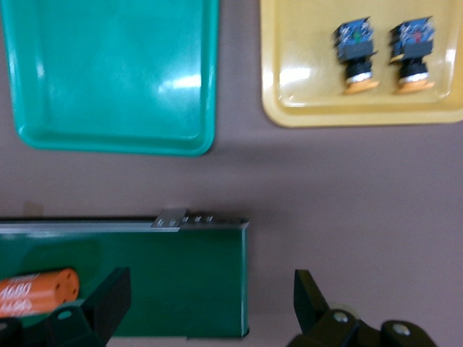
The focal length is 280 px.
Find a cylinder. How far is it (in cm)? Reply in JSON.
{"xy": [31, 294], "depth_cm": 31.2}
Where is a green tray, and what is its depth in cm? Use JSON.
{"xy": [111, 75], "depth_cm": 35.8}
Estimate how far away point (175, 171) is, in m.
0.383
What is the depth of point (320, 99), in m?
0.358
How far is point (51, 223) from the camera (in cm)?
35.5
